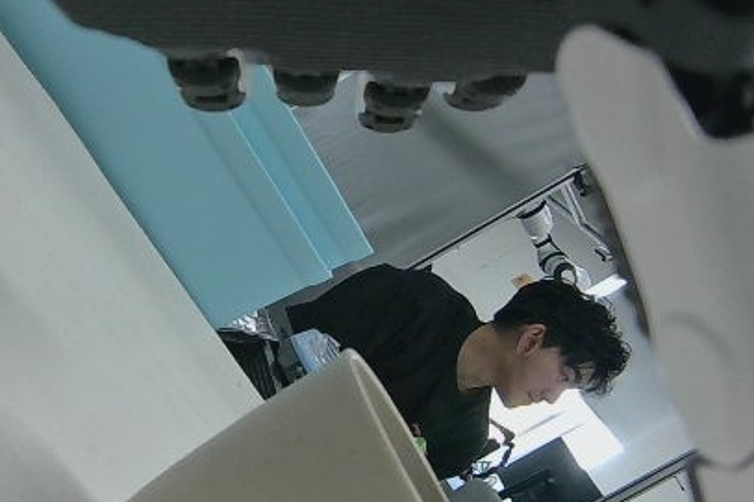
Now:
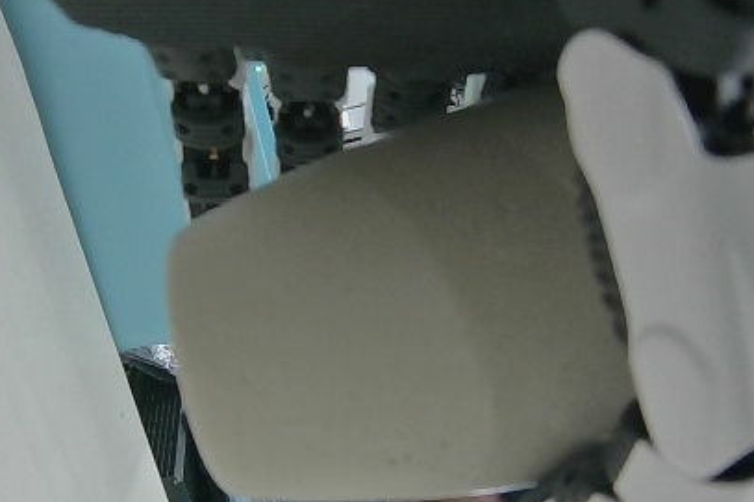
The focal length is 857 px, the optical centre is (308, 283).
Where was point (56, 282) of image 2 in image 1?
[151, 288]
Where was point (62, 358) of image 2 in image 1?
[180, 352]
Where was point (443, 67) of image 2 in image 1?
on the gripper
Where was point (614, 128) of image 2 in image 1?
on the gripper
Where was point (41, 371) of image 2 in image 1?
[172, 369]
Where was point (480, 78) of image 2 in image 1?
hidden
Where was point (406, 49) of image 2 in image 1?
on the gripper
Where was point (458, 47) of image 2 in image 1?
on the gripper
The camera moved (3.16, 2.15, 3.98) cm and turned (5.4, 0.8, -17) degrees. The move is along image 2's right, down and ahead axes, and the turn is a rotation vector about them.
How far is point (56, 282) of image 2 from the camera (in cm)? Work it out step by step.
In image 1: (151, 288)
Lens distortion: small
With the camera's turn undone = (151, 288) rotated by (-5.4, -0.8, 17) degrees = (132, 320)
Disparity in x = 132 - 56 = 76 px
Pixels from centre = 132 - 308 = -176 px
Depth = (focal length * move right - pixels from centre * move ahead) / disparity = (857 * 3.16 - (-176) * 3.98) / 76 = (2708.12 - (-700.48)) / 76 = 3408.6 / 76 = 44.9 cm
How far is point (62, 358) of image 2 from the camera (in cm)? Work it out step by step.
In image 1: (180, 352)
Lens distortion: small
With the camera's turn undone = (180, 352) rotated by (-5.4, -0.8, 17) degrees = (140, 390)
Disparity in x = 140 - 62 = 78 px
Pixels from centre = 140 - 308 = -168 px
Depth = (focal length * move right - pixels from centre * move ahead) / disparity = (857 * 3.16 - (-168) * 3.98) / 78 = (2708.12 - (-668.64)) / 78 = 3376.76 / 78 = 43.3 cm
